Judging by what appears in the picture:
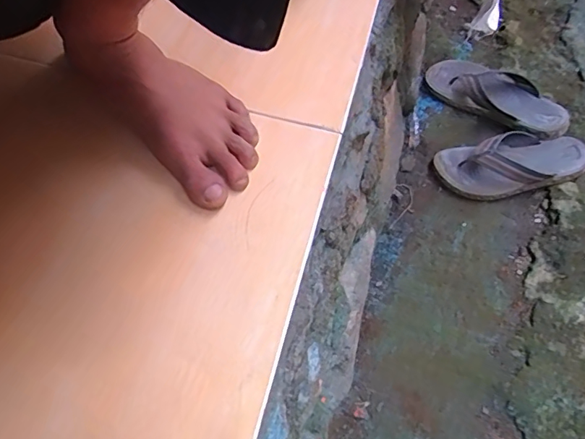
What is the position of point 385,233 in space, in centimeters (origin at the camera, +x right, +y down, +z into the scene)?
(17.2, 2.5, 88.8)

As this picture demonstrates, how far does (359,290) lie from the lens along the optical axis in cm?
66.2

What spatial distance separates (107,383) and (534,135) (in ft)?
2.87

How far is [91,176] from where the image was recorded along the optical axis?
0.45 m

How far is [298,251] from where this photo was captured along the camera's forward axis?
0.41 metres

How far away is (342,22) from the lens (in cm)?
54.2

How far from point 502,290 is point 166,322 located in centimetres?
65.2

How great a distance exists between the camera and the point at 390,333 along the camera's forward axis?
0.81 meters

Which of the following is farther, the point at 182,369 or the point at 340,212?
the point at 340,212

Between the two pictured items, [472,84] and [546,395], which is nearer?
[546,395]

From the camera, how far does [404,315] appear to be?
815mm

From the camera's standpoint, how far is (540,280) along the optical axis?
840mm

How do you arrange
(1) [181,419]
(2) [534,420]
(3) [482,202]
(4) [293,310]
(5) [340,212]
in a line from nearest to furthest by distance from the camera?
1. (1) [181,419]
2. (4) [293,310]
3. (5) [340,212]
4. (2) [534,420]
5. (3) [482,202]

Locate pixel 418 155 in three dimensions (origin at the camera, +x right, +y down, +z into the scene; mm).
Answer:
(251, -128, 955)

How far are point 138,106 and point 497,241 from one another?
701mm

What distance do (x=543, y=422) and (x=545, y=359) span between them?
96 millimetres

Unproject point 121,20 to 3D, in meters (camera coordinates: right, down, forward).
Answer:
(-0.134, -0.157, 0.378)

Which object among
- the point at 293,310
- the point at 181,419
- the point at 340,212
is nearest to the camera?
the point at 181,419

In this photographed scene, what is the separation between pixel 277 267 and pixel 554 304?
0.63 meters

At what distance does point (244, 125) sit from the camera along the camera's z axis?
17.63 inches

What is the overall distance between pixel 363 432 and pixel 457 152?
0.54m

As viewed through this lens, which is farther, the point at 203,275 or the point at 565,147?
the point at 565,147

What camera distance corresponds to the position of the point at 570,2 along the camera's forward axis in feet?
3.70
